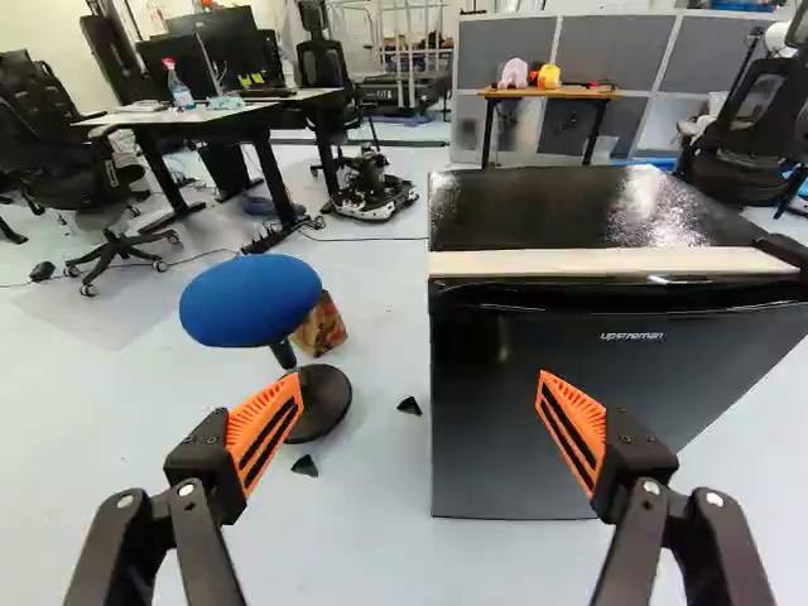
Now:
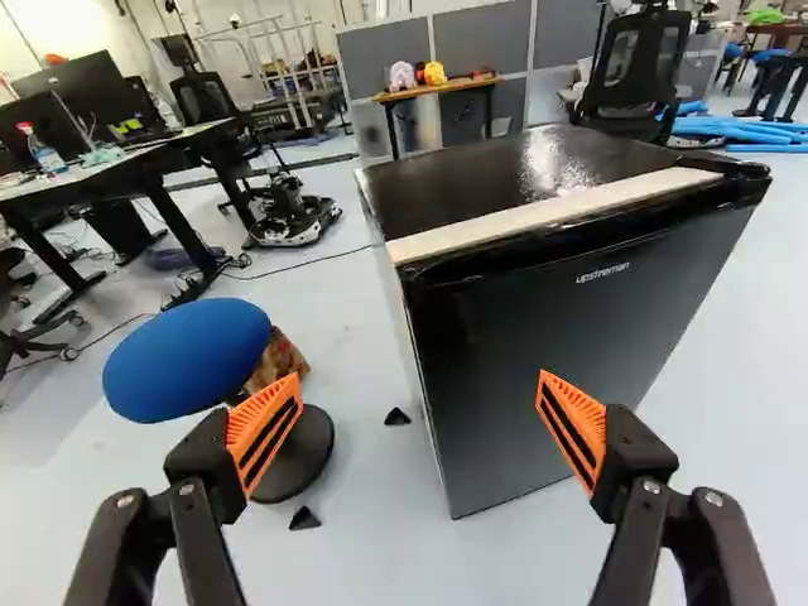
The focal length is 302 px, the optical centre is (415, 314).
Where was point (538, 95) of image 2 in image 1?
[656, 120]
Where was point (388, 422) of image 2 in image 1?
[400, 407]
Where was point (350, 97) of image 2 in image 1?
[456, 86]
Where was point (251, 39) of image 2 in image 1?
[380, 12]
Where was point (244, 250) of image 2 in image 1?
[321, 213]
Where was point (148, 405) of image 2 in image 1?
[208, 332]
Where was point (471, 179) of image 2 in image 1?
[533, 208]
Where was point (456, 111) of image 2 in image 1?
[561, 120]
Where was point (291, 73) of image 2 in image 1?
[408, 51]
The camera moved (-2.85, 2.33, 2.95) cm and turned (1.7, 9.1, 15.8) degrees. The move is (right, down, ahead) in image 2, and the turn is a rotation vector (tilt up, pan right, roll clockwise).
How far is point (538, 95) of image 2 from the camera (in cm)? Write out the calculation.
Same point in image 1: (656, 120)
Lens distortion: small
Without the rotation = (656, 120) rotated by (-1.7, -9.1, -15.8) degrees = (531, 103)
Shift in y = 103 − 95 = 8 px, too small to triangulate
Depth by eye ≈ 270.5 cm
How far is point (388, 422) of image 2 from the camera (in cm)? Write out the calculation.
Same point in image 1: (400, 407)
Lens distortion: small
Without the rotation = (400, 407) rotated by (-1.7, -9.1, -15.8) degrees = (379, 425)
Shift in x = 379 − 388 = -9 px, too small to triangulate
Depth by eye ≈ 105.1 cm
